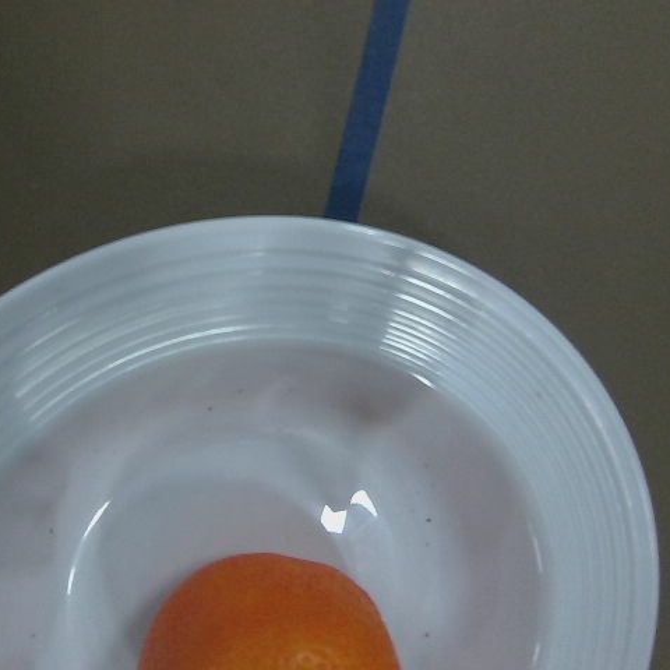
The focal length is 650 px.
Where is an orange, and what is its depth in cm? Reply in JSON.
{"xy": [253, 610], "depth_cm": 15.6}
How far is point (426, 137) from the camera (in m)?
0.185
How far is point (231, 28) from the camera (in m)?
0.172
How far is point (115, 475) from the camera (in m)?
0.170
